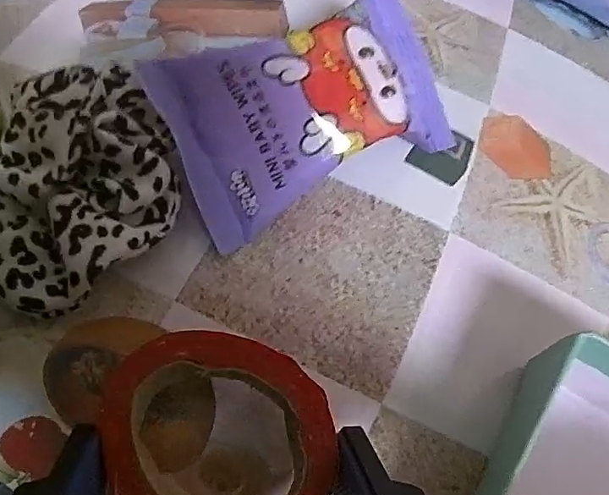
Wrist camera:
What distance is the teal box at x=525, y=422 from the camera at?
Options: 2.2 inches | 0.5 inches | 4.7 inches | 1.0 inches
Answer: 4.7 inches
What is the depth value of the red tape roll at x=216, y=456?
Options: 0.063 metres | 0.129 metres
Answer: 0.129 metres
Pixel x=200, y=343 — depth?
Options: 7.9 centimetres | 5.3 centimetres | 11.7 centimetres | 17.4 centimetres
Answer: 11.7 centimetres
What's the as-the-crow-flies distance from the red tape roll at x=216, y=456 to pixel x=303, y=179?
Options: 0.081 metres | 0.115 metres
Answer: 0.081 metres
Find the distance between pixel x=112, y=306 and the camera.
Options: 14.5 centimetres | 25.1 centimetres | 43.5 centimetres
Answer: 14.5 centimetres
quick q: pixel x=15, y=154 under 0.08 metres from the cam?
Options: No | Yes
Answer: No
